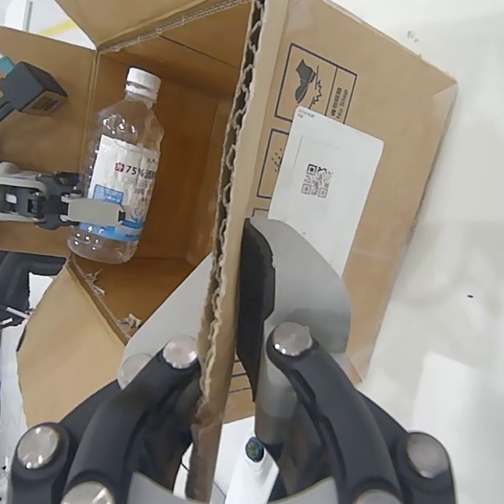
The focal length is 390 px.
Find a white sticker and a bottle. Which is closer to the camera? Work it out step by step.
White sticker: pixel (325, 163), depth: about 18.2 cm
Bottle: pixel (119, 179), depth: about 35.0 cm
Comparison: 18.2 < 35.0
Answer: white sticker
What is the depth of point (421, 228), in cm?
27.5
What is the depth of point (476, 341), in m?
0.24
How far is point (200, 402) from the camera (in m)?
0.09
